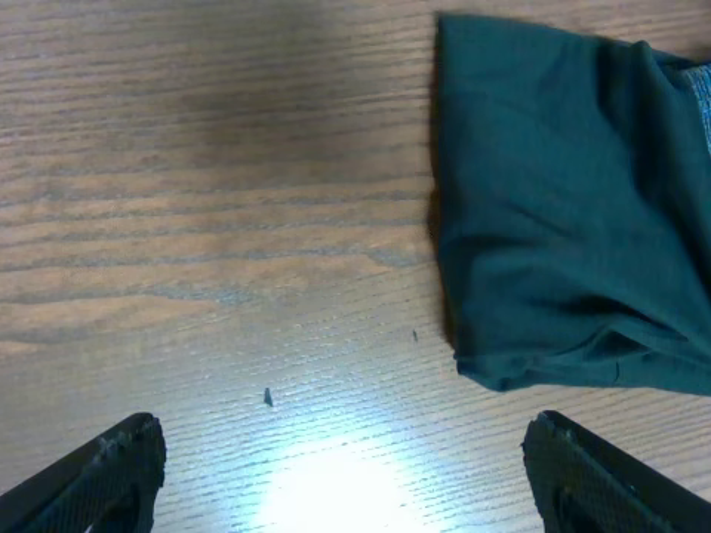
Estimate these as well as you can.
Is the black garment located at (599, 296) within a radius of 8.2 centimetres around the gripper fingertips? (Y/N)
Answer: N.
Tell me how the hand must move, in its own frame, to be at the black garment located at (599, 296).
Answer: 13.2 centimetres to the right, then 5.2 centimetres down, then 14.8 centimetres forward.
